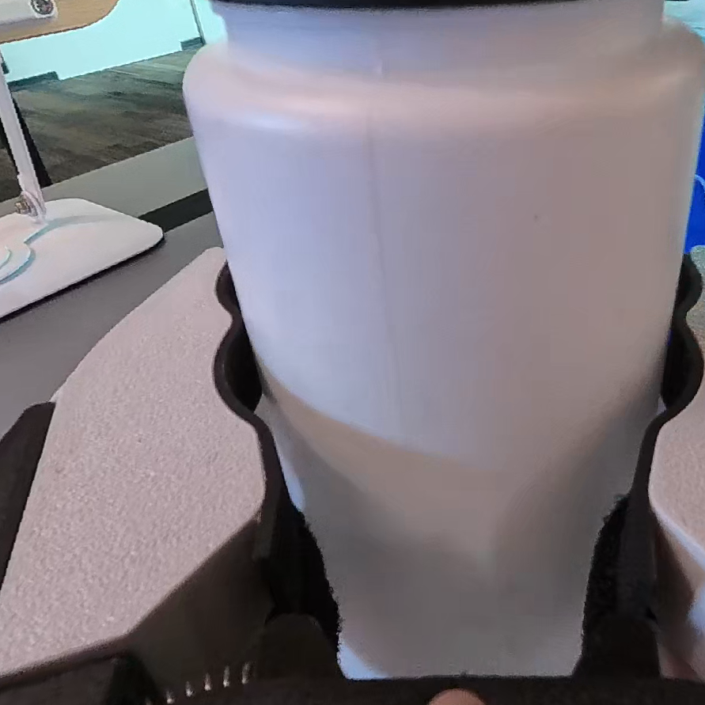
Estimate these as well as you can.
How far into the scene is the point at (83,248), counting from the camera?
49.6 centimeters
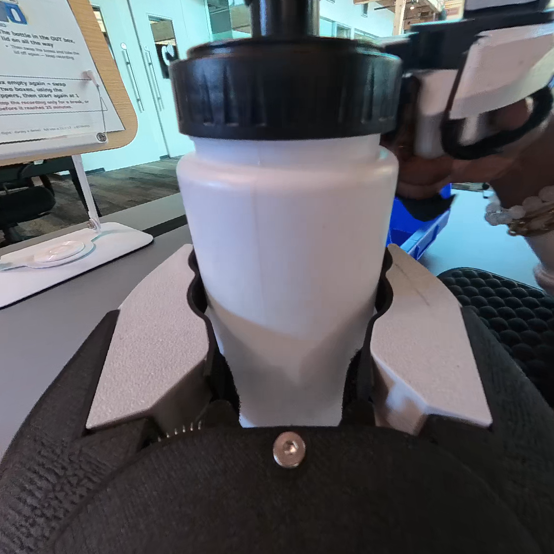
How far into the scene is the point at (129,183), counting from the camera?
355.8 centimeters
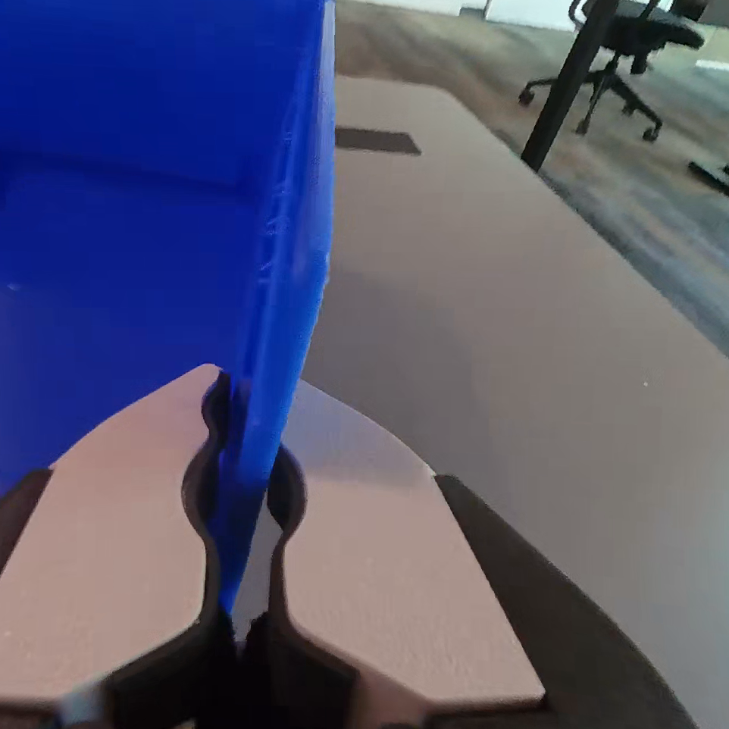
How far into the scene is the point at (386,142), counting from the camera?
54.2 centimeters
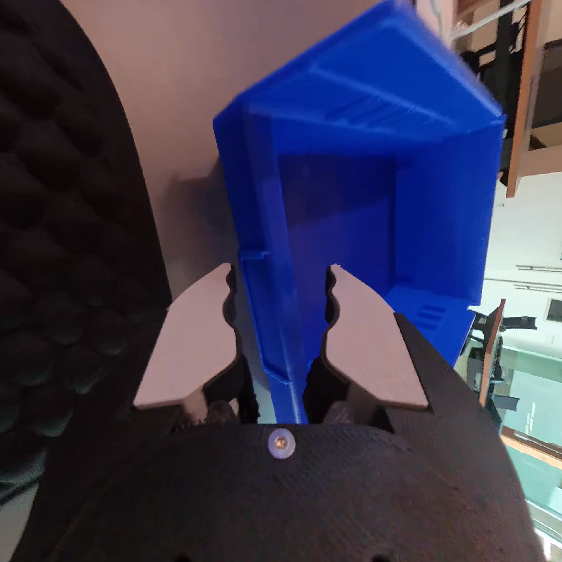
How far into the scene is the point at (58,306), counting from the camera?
8.5 centimeters
